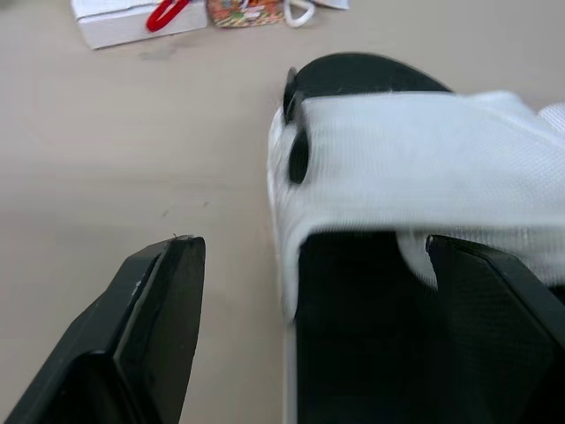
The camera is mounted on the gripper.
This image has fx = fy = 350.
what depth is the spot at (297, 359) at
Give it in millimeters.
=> The spot at (297, 359) sits about 99 millimeters away.
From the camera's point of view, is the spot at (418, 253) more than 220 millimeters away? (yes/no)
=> no
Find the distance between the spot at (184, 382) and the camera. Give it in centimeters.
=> It's roughly 7.5 centimeters from the lens.
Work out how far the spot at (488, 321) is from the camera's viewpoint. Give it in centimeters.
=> Its depth is about 7.2 centimeters.
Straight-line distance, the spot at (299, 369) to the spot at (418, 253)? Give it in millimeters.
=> ~48 millimeters
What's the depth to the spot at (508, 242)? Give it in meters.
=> 0.099 meters from the camera.
